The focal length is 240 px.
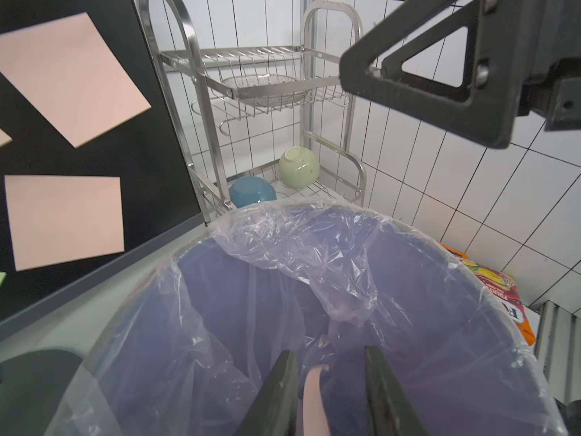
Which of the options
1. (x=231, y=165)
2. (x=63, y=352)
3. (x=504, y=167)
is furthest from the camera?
(x=231, y=165)

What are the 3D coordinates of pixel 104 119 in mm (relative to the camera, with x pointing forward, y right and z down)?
(252, -174, -88)

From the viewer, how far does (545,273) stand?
1.455 feet

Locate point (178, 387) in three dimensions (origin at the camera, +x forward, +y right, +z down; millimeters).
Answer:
(168, -72, 103)

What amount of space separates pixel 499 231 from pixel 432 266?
17.63 inches

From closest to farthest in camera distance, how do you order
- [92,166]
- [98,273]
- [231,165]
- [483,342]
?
[483,342], [92,166], [98,273], [231,165]

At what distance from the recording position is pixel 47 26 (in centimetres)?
21.1

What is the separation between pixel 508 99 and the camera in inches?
2.69

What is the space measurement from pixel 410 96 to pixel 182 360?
0.196 metres

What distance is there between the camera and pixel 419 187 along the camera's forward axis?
574mm

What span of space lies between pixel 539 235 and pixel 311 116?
57.7 centimetres

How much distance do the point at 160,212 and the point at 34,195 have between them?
0.105m

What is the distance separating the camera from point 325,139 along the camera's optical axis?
67.4 cm

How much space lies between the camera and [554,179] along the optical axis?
0.377m

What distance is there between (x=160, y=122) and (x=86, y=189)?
0.314 ft

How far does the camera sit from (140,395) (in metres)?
0.145

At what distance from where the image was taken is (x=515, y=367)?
12.7 cm

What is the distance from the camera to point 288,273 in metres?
0.213

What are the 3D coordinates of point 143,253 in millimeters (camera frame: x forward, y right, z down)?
(318, -176, 40)

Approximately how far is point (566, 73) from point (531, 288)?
623 millimetres

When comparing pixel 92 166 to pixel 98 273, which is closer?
pixel 92 166

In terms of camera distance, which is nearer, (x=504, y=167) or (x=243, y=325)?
(x=243, y=325)

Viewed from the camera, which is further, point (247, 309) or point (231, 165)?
point (231, 165)
